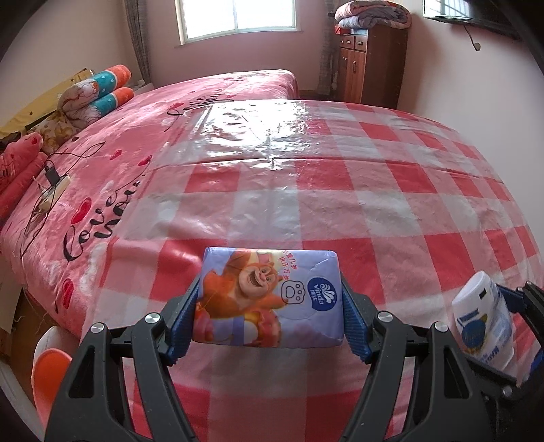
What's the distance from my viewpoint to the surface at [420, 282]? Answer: 4.8 inches
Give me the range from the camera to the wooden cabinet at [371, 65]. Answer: 38.2 inches
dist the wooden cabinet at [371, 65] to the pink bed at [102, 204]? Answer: 62.4 inches
